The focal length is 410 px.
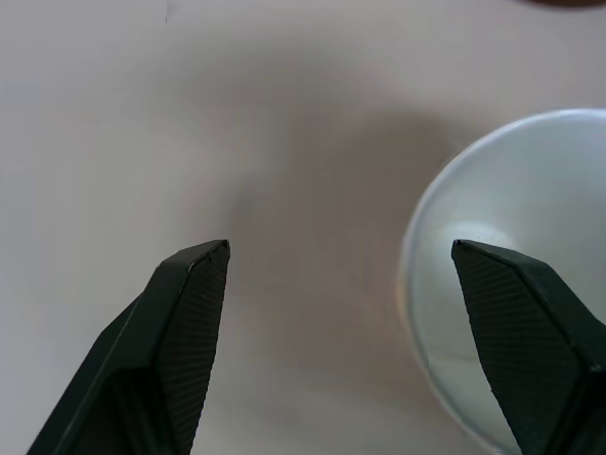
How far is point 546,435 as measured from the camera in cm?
6.8

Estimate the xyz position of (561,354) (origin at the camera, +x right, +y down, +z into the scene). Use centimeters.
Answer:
(4.1, 2.0, 6.4)

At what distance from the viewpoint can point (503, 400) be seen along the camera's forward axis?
8.0 centimetres

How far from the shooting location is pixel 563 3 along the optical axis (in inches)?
7.25

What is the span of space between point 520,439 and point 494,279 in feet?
0.098

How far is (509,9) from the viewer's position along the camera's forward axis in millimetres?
188

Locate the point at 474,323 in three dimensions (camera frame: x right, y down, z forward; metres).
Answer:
(0.040, 0.022, 0.094)

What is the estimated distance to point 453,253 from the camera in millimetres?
105

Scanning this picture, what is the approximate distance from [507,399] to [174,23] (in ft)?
0.684

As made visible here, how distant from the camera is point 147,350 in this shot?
0.060 m

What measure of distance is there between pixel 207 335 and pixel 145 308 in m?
0.019

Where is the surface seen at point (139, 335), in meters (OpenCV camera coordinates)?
(-0.025, 0.017, 0.063)

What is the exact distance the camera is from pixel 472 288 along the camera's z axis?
95 mm

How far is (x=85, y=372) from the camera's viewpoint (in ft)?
0.198

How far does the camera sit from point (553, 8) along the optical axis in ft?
0.606

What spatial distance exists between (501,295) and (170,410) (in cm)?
6.5
